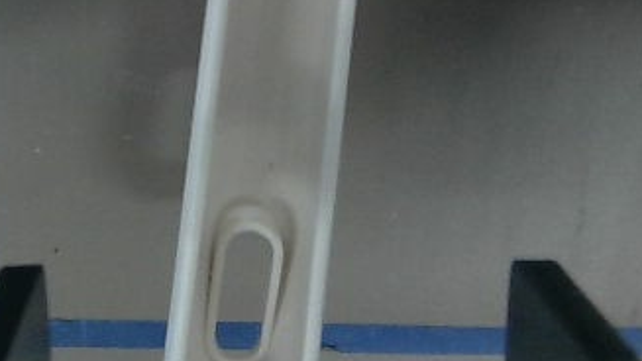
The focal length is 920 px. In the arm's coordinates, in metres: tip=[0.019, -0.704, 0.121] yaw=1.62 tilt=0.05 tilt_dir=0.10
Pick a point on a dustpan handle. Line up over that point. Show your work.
Dustpan handle: pixel (256, 187)
Spot straight below the gripper: (269, 200)
Error right in the image ≈ -0.003 m
Error up in the image ≈ 0.003 m
Image right, in the arm's axes = (cos(yaw), sin(yaw)) = (cos(1.62), sin(1.62)) = (-0.049, 0.999)
Image up, in the arm's axes = (-sin(yaw), cos(yaw)) = (-0.999, -0.049)
Move = error right · image right + error up · image up = -0.003 · (-0.049, 0.999) + 0.003 · (-0.999, -0.049) = (-0.003, -0.003) m
Target = tip + move = (0.019, -0.704) + (-0.003, -0.003) = (0.016, -0.707) m
Distance to move = √((-0.003)² + (-0.003)²) = 0.004 m
Lined up already (within 0.02 m)? 0.004 < 0.02, so yes
